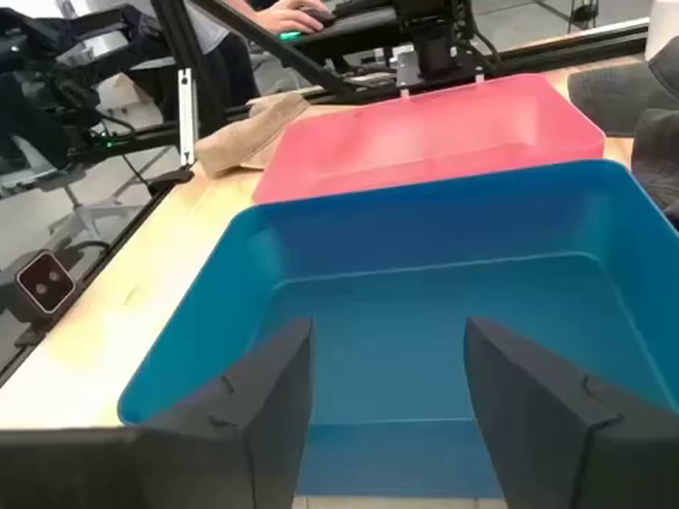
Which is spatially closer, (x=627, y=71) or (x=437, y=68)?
(x=627, y=71)

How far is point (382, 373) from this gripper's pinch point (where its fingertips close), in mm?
172

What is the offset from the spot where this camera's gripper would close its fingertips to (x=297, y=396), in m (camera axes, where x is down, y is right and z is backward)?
(0.007, -0.021, 0.025)

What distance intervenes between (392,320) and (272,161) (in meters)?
0.184

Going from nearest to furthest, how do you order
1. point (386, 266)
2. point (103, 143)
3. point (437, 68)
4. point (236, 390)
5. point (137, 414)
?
point (236, 390) < point (137, 414) < point (386, 266) < point (437, 68) < point (103, 143)

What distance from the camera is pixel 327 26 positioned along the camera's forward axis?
1.011m

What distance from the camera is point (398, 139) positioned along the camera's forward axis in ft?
1.776

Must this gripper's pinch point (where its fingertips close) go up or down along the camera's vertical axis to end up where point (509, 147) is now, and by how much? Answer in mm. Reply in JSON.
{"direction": "up", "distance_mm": 126}

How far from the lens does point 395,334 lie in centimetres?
29.5

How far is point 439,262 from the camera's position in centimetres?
33.9

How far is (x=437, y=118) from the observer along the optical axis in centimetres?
54.7

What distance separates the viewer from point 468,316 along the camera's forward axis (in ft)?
0.959

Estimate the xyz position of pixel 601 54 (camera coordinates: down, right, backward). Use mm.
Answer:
(-282, 370, -635)

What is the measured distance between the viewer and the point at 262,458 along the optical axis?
63 millimetres

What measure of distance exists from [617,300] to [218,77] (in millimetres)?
680

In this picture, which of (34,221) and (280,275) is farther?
(34,221)

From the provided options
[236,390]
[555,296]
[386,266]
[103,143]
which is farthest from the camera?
[103,143]

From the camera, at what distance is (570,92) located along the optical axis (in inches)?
19.16

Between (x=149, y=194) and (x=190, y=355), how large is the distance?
0.490 metres

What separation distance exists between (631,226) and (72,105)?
831mm

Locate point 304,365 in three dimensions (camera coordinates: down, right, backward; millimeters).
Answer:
(22, -7, -89)

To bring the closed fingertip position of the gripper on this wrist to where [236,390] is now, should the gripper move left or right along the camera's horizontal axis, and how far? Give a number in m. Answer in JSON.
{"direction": "left", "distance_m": 0.028}

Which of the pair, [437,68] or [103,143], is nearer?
[437,68]

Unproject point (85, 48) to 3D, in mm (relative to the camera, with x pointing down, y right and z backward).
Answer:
(-328, -404, -736)

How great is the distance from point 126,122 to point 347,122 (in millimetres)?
495

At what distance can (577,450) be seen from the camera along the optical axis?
0.063 m

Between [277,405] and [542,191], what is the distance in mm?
269
